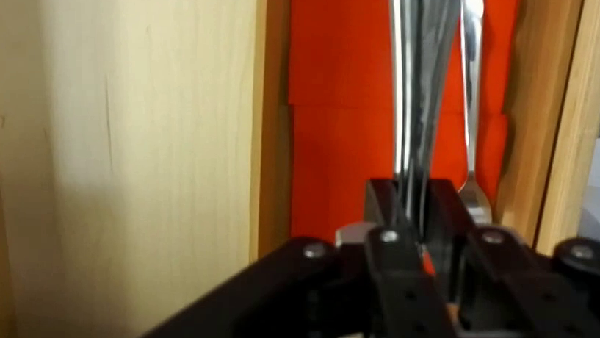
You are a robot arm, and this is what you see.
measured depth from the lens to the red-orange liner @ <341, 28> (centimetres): 31.7
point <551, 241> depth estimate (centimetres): 27.8
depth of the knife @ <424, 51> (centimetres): 15.4
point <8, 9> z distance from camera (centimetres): 36.0
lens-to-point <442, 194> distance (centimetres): 15.5
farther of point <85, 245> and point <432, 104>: point <85, 245>
